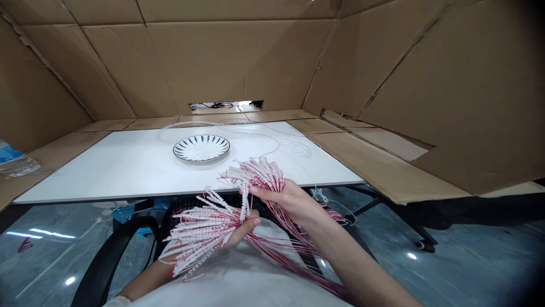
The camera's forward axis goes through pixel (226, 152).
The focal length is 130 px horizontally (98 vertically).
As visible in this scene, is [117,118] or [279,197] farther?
[117,118]

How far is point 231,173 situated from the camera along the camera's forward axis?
0.259 meters

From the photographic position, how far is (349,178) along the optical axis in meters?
0.332

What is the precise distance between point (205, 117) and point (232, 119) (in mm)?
144

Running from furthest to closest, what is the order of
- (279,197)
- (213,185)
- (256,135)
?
1. (256,135)
2. (213,185)
3. (279,197)

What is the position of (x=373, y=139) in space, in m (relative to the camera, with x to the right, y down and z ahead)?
(0.518, -0.061, 0.475)

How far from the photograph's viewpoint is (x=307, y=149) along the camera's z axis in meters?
0.445

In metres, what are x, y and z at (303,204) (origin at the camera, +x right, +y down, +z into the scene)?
(0.106, 0.094, 0.186)

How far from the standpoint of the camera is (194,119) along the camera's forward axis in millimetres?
703

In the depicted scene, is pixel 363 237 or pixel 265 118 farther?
pixel 363 237

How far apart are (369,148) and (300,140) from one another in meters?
0.204

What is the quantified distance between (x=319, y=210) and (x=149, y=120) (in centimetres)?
80.9

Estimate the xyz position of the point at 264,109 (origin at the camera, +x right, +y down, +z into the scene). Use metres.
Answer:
(0.214, -0.330, 0.768)

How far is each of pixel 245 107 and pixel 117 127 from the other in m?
0.701

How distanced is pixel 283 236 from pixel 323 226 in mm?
211

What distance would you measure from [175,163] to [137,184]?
0.120m

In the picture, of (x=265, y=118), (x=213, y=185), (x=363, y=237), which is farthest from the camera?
(x=363, y=237)

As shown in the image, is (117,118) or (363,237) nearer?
(117,118)

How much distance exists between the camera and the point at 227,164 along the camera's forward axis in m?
0.392

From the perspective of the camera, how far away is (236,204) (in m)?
0.429

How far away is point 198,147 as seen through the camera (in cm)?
46.7

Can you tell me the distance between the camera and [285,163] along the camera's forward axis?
38.5 centimetres

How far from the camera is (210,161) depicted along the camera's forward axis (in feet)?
1.319
